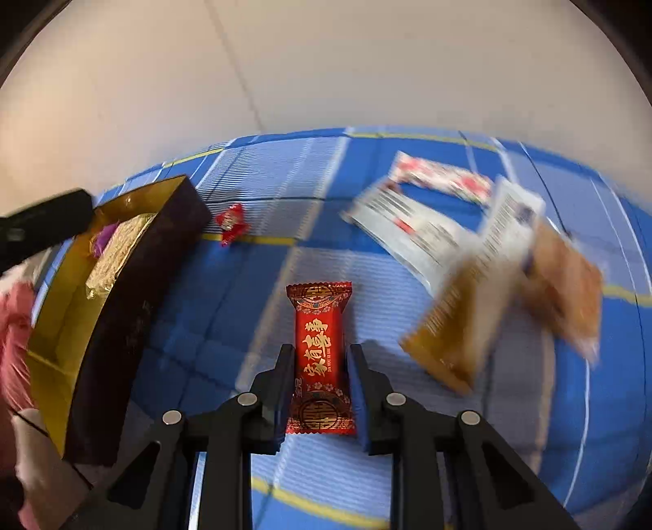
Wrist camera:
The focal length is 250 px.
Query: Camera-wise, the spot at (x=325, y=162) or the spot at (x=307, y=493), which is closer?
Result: The spot at (x=307, y=493).
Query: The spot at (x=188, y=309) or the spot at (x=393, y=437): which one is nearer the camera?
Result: The spot at (x=393, y=437).
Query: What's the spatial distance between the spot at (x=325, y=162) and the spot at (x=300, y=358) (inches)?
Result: 7.4 inches.
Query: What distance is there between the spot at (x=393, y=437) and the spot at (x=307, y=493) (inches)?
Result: 2.6 inches.
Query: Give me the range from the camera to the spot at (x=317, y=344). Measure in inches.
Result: 4.5 inches.
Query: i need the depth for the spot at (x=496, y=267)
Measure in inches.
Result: 4.4 inches.
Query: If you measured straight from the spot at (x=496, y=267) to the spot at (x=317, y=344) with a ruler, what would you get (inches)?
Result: 4.2 inches.
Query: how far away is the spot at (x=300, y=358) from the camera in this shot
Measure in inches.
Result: 4.4 inches.
